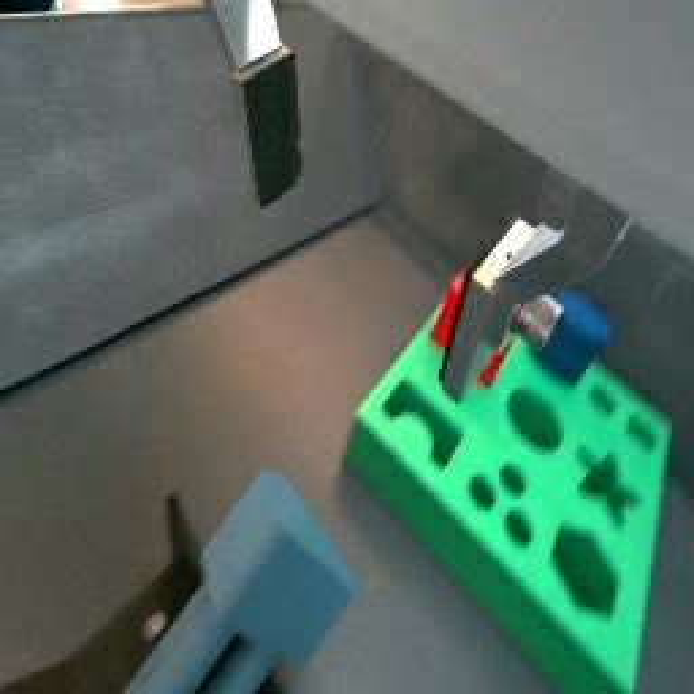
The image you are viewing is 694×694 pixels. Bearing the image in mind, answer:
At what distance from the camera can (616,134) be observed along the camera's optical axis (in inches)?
2.55

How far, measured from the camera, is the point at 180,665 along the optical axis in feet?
0.610

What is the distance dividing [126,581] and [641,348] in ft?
1.656

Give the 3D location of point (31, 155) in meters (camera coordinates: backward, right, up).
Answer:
(-0.344, -0.253, 0.118)

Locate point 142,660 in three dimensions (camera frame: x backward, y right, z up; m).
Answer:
(-0.256, -0.121, -0.144)

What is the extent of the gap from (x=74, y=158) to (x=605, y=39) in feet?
1.355

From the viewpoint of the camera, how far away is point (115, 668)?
252 millimetres

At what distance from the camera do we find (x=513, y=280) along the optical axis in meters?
0.106

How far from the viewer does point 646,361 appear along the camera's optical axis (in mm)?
443

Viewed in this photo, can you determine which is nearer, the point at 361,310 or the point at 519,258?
the point at 519,258

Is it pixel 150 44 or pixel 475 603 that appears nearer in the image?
pixel 475 603

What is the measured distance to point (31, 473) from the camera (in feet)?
1.002

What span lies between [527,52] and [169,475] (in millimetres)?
326

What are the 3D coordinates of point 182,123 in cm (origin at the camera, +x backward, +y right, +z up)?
(-42.4, -15.8, 16.9)

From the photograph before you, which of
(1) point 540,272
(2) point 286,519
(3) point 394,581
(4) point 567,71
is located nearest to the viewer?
(4) point 567,71

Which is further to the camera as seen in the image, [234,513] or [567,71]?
[234,513]

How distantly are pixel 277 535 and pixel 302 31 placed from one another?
0.495 m

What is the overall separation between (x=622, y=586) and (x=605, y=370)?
21.5cm

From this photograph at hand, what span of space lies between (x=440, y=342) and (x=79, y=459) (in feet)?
1.018

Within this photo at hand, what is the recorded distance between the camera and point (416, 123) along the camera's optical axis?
554mm

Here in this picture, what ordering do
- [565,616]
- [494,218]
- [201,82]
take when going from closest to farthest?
[565,616] < [201,82] < [494,218]

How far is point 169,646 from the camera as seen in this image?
0.652 ft

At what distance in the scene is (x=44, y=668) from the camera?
250mm
